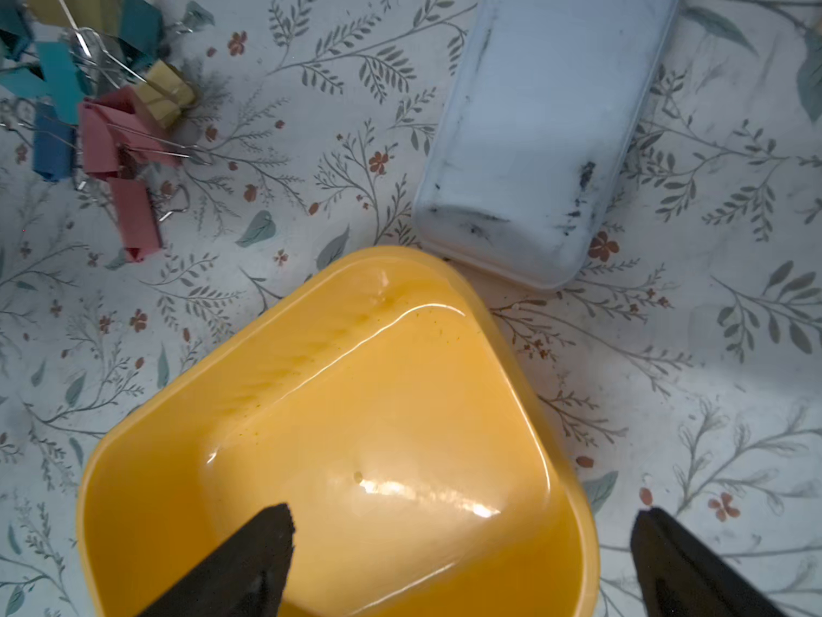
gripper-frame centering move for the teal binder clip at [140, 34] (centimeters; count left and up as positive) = (+23.6, +14.1)
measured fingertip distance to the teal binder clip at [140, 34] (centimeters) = 37.4
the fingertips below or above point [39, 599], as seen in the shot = above
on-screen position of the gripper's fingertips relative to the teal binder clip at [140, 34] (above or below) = below
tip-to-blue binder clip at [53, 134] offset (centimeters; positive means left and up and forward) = (+33.4, +8.1, +25.7)
